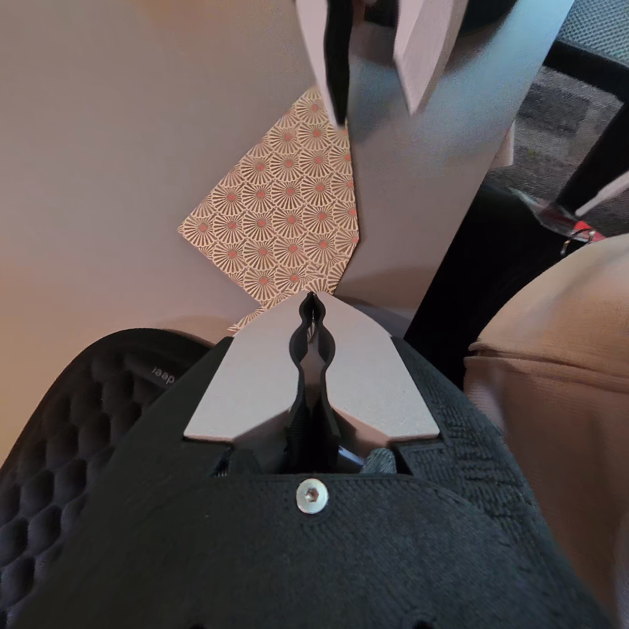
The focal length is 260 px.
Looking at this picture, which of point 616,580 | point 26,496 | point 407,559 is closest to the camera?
point 407,559

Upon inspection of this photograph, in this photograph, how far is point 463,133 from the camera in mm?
156

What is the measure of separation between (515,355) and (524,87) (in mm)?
158

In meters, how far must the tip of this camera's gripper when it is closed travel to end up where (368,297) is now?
0.030

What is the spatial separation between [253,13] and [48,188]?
190 mm

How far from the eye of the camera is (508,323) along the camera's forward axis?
16.2 centimetres

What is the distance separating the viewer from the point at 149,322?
0.155m

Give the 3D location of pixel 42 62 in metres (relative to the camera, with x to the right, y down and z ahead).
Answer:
(-0.211, -0.195, 0.204)

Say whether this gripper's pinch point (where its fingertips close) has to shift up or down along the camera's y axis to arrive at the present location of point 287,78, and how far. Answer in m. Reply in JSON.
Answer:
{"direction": "up", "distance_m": 0.149}

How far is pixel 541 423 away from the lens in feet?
0.418

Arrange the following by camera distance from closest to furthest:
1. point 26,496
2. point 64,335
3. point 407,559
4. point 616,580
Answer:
point 407,559, point 616,580, point 26,496, point 64,335

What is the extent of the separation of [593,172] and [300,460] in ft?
1.416

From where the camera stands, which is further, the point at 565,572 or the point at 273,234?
the point at 273,234

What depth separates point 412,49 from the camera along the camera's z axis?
0.327ft

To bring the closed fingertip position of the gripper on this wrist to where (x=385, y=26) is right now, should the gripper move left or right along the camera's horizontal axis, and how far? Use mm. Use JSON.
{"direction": "right", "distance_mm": 48}

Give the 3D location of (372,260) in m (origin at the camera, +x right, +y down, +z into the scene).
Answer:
(0.033, -0.030, 0.148)

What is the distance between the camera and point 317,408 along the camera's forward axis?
0.136 meters

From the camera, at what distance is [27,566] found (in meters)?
0.117

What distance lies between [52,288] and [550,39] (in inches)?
13.53

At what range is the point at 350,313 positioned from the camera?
4.24 inches

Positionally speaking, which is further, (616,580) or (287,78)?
(287,78)

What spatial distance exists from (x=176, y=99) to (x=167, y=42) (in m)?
0.054

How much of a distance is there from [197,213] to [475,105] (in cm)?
18.1

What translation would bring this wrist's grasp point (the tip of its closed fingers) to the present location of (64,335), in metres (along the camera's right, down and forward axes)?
(-0.150, 0.023, 0.016)

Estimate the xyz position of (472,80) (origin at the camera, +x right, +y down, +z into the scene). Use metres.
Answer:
(0.097, -0.144, 0.162)

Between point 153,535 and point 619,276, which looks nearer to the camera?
point 153,535

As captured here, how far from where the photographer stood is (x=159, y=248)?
164 mm
